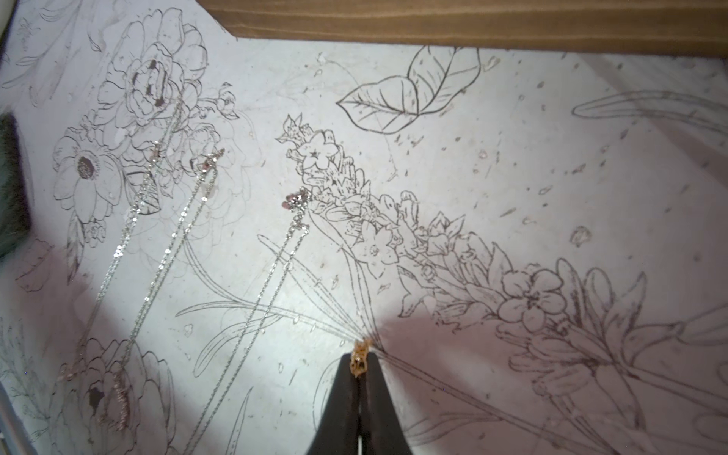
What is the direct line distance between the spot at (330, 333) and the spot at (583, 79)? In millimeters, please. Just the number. 140
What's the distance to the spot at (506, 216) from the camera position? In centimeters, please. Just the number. 9.9
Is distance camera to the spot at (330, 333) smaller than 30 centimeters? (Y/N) Y
